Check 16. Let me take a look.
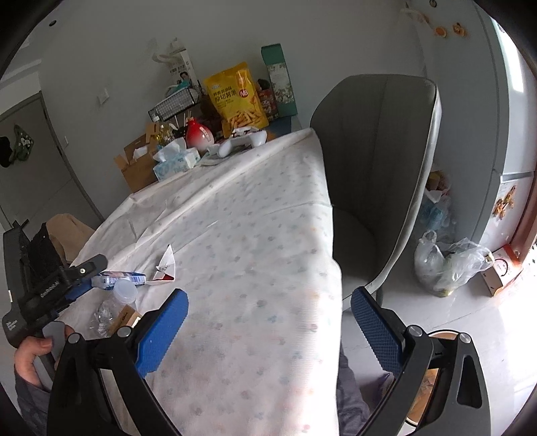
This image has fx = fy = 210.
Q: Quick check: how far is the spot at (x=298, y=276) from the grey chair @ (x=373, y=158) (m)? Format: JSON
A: {"result_m": 0.456}
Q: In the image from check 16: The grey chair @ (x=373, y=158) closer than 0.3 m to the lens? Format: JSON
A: {"result": false}
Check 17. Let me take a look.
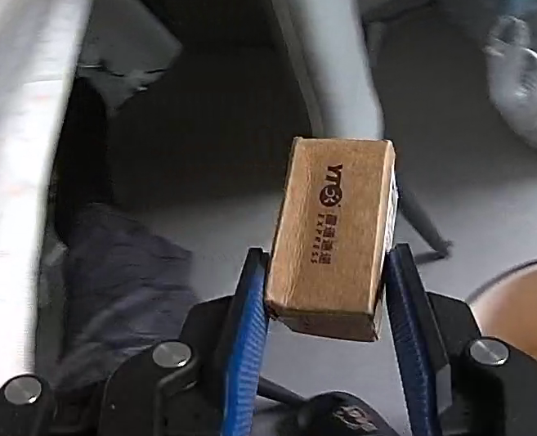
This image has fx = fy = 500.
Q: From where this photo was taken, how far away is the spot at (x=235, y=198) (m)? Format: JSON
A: {"result_m": 0.580}
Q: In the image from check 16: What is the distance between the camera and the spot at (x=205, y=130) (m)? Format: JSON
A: {"result_m": 0.666}
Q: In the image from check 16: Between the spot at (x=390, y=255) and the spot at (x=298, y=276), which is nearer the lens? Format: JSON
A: {"result": "spot at (x=298, y=276)"}
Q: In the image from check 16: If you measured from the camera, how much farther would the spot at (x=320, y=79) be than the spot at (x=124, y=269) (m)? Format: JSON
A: {"result_m": 0.440}
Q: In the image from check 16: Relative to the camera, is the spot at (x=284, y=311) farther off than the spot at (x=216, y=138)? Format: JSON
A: {"result": false}
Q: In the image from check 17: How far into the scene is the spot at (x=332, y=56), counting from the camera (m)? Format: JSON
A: {"result_m": 0.418}
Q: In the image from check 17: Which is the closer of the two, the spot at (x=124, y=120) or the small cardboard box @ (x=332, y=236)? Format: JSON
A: {"result": "small cardboard box @ (x=332, y=236)"}
